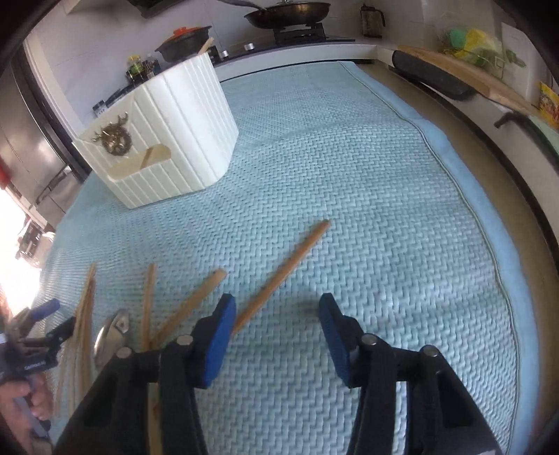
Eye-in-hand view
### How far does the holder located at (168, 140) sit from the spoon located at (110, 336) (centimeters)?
18.3 cm

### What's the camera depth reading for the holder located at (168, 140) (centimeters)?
14.4 cm

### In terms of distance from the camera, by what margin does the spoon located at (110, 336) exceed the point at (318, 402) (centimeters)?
4.4 cm

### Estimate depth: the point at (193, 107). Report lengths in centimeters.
14.4 cm

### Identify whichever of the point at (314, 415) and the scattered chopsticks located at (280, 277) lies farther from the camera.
The scattered chopsticks located at (280, 277)

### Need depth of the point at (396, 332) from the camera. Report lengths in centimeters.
10.9 cm

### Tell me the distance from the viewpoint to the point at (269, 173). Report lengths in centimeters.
20.8 cm

